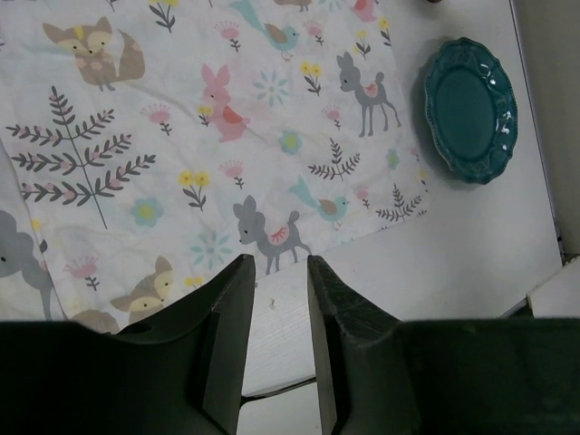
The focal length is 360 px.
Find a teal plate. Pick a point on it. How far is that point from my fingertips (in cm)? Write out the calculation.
Where the fingertips would meet: pixel (278, 261), depth ≈ 14.9 cm
Teal plate: pixel (472, 108), depth ≈ 51.7 cm
Ahead = object depth - fingertip depth = 51.7 - 14.9 = 36.8 cm
Right of the fingertips ≈ 27.1 cm
Down from the fingertips ≈ -18.4 cm
Straight-line distance = √(ahead² + right² + down²) = √(36.8² + 27.1² + (-18.4)²) = 49.3 cm
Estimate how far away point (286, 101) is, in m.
0.379
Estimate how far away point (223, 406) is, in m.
0.094
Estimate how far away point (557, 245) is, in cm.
66.0
